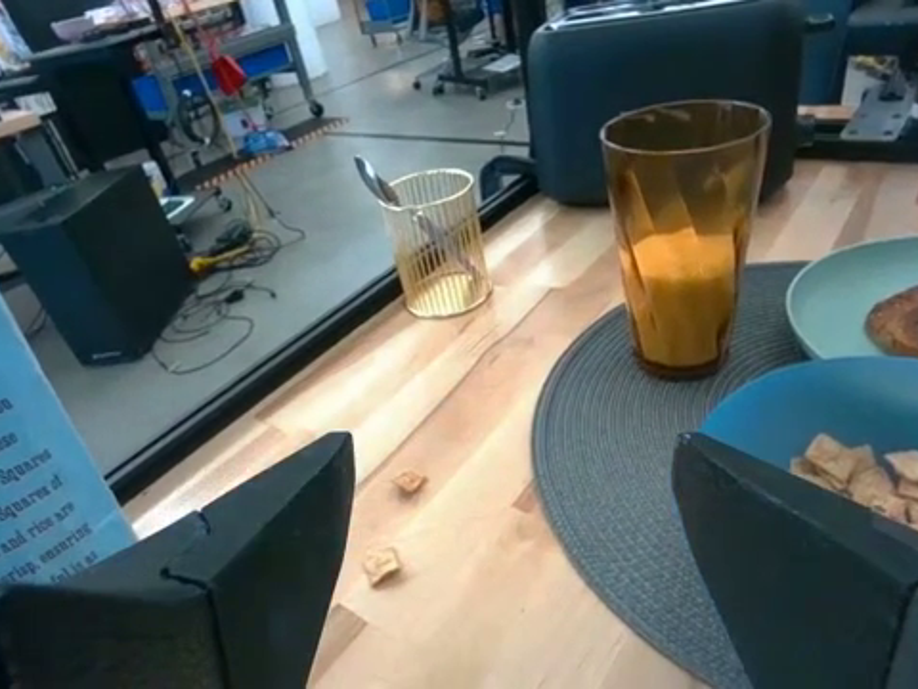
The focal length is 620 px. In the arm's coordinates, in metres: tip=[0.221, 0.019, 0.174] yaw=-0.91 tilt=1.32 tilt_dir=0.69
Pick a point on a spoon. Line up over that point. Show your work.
Spoon: pixel (373, 182)
Where the gripper would land: below the image
Offset right in the image ~ -0.086 m
Offset up in the image ~ 0.388 m
Image right, in the arm's axes = (cos(yaw), sin(yaw)) = (cos(-0.91), sin(-0.91)) = (0.614, -0.790)
Image up, in the arm's axes = (-sin(yaw), cos(yaw)) = (0.790, 0.614)
Move = offset right * image right + offset up * image up = -0.086 * (0.614, -0.790) + 0.388 * (0.790, 0.614) = (0.254, 0.306) m
Target = tip + move = (0.221, 0.019) + (0.254, 0.306) = (0.475, 0.325) m
Length of the move = sqrt(0.254**2 + 0.306**2) = 0.398 m
Lined up before moving (within 0.02 m)? 0.398 >= 0.02, so no
